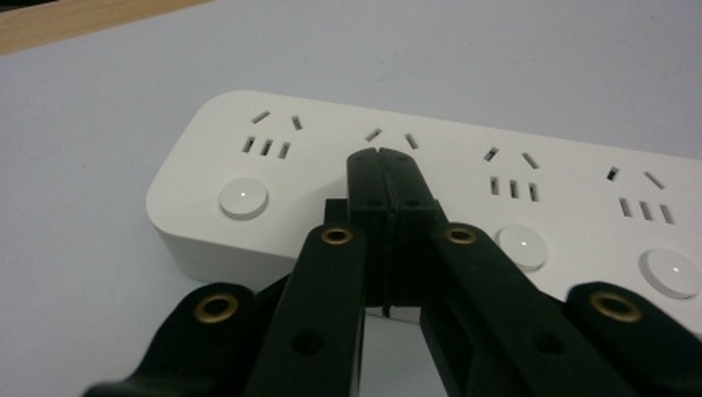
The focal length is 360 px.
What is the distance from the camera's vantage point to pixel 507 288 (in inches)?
2.47

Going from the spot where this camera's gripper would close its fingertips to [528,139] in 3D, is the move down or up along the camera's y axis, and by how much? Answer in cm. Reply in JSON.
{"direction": "up", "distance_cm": 2.4}

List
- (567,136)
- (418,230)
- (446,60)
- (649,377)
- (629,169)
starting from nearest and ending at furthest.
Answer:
(649,377)
(418,230)
(629,169)
(567,136)
(446,60)

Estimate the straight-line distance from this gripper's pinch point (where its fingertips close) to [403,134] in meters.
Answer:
0.034

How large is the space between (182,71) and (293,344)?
7.66 inches

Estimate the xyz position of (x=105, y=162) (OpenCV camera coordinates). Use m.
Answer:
(-0.110, -0.016, 0.159)

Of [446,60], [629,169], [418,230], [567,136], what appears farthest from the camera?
[446,60]

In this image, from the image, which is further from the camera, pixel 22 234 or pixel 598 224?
pixel 22 234

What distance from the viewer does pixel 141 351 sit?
114 millimetres

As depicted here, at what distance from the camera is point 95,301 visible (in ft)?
0.403

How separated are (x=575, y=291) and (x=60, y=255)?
16.3 centimetres

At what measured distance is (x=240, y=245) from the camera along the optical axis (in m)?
0.102

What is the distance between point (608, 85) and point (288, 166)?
0.202 meters

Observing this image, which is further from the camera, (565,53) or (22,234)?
(565,53)

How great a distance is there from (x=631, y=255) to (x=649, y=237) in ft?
0.036

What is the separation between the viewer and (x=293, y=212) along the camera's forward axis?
11.0cm

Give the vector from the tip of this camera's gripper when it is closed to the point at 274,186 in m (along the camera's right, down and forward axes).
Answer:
(-0.035, -0.006, 0.004)

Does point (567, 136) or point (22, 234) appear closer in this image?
point (22, 234)

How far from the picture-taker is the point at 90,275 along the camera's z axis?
12.8 cm

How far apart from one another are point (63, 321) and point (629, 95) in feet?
0.945

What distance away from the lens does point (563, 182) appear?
0.402ft

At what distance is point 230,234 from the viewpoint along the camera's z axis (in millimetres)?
104

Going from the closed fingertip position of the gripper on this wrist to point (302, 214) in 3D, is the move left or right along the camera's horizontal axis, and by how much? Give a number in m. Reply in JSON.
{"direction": "left", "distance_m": 0.025}

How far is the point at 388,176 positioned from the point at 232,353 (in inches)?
2.28

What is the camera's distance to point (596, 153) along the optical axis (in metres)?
0.132

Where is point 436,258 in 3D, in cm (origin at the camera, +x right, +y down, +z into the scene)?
(1.8, 1.3, 7.6)

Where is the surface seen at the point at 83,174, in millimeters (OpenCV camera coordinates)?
(-116, -11, 155)
